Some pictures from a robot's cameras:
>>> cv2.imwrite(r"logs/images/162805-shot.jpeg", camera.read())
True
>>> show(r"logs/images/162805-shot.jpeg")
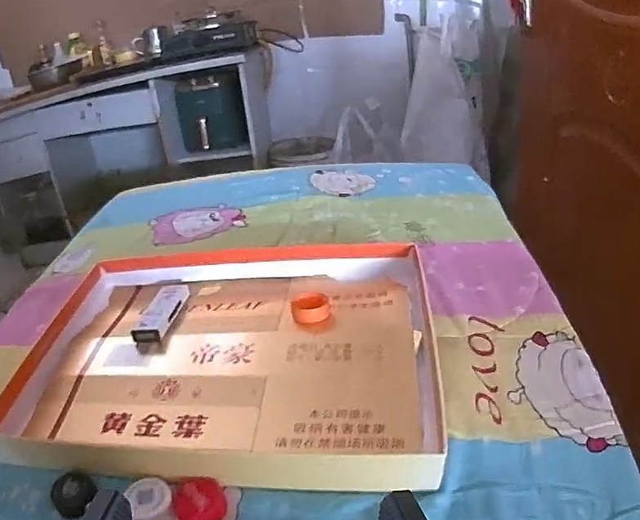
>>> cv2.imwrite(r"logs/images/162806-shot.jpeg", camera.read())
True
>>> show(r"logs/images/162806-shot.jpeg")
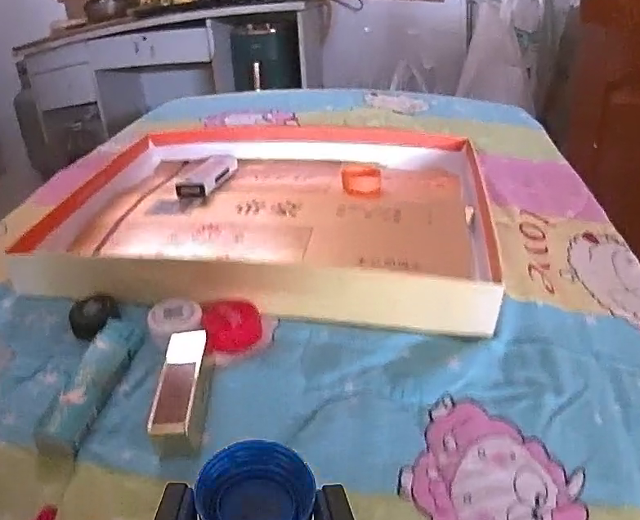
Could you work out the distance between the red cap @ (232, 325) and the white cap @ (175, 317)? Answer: The real-world distance between the red cap @ (232, 325) and the white cap @ (175, 317) is approximately 0.032 m.
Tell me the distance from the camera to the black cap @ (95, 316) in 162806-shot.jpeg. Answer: The black cap @ (95, 316) in 162806-shot.jpeg is at a depth of 0.258 m.
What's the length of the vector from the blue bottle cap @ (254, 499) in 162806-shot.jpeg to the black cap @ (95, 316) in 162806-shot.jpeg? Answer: The estimated distance from the black cap @ (95, 316) in 162806-shot.jpeg to the blue bottle cap @ (254, 499) in 162806-shot.jpeg is 0.181 m.
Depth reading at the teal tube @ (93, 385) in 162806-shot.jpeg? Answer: Measured from the camera, the teal tube @ (93, 385) in 162806-shot.jpeg is 0.215 m away.
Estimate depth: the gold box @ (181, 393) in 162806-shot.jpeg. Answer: As far as I can tell, the gold box @ (181, 393) in 162806-shot.jpeg is 0.199 m from the camera.
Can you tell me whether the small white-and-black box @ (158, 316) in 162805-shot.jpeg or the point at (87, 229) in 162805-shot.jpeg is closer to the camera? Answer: Of the small white-and-black box @ (158, 316) in 162805-shot.jpeg and the point at (87, 229) in 162805-shot.jpeg, the one in front from the camera's view is the small white-and-black box @ (158, 316) in 162805-shot.jpeg.
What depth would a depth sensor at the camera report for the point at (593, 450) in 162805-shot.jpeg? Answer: The estimated depth of the point at (593, 450) in 162805-shot.jpeg from the camera is 0.267 m.
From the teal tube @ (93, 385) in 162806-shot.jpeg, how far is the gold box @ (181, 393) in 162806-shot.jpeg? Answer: A string stretched from the teal tube @ (93, 385) in 162806-shot.jpeg to the gold box @ (181, 393) in 162806-shot.jpeg would measure 0.051 m.
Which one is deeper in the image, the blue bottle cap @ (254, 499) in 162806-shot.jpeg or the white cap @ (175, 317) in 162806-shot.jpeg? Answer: For the white cap @ (175, 317) in 162806-shot.jpeg versus the blue bottle cap @ (254, 499) in 162806-shot.jpeg, the deeper object is the white cap.
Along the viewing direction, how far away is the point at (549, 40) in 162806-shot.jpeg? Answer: The point at (549, 40) in 162806-shot.jpeg has a depth from the camera of 1.443 m.
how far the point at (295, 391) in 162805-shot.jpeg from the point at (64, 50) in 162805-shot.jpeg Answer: The Euclidean distance from the point at (295, 391) in 162805-shot.jpeg to the point at (64, 50) in 162805-shot.jpeg measures 2.334 m.
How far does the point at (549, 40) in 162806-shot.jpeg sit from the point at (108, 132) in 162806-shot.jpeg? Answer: Straight-line distance, the point at (108, 132) in 162806-shot.jpeg to the point at (549, 40) in 162806-shot.jpeg: 1.711 m.
